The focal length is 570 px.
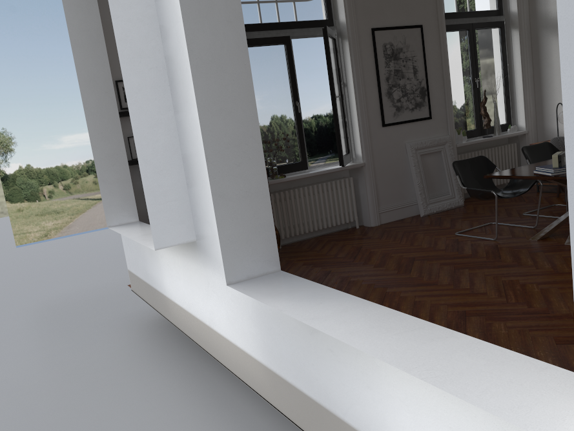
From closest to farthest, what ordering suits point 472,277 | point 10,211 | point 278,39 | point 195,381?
point 195,381 → point 472,277 → point 278,39 → point 10,211

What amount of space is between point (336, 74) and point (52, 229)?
16.8 ft

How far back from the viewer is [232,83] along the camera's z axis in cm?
268

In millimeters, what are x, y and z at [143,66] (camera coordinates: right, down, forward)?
(-938, -971, 3737)

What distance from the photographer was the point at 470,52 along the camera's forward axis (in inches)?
353

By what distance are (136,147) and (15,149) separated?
601 cm

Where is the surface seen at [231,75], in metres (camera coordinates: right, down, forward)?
(-0.26, -0.65, 2.67)

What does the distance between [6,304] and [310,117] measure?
20.6 ft

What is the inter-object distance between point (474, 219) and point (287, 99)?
292cm

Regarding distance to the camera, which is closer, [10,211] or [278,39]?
[278,39]

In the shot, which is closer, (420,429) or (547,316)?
(420,429)

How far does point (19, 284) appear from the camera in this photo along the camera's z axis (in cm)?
943

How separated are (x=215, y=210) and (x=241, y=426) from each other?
1931mm

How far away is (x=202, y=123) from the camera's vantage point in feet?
8.62

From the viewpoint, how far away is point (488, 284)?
16.0 ft

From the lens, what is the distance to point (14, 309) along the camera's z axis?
7.88m

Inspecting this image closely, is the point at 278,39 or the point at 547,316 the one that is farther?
the point at 278,39

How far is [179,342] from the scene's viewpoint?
5.72 metres

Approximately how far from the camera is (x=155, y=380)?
490 cm

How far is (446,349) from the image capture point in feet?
5.57

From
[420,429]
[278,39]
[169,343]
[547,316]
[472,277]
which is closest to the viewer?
[420,429]

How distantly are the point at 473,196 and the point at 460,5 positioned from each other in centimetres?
384

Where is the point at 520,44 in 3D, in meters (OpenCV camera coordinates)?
(3.70, -2.71, 9.10)
